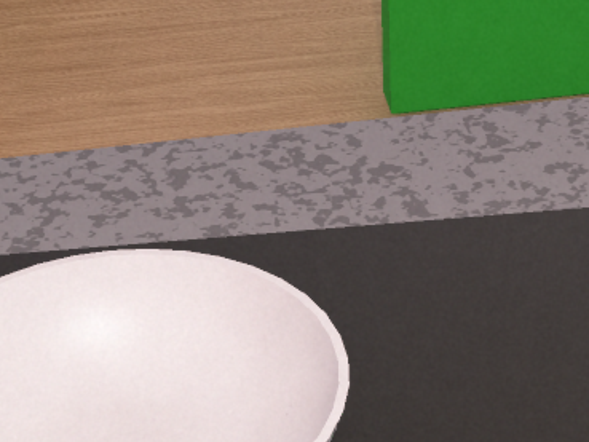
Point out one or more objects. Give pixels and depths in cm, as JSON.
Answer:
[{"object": "bowl", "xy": [110, 409], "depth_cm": 56.1}]

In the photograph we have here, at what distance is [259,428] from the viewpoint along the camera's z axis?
54.5cm

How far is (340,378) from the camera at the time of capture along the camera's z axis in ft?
1.690

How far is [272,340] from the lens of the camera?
557mm

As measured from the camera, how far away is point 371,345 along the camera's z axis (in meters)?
0.588
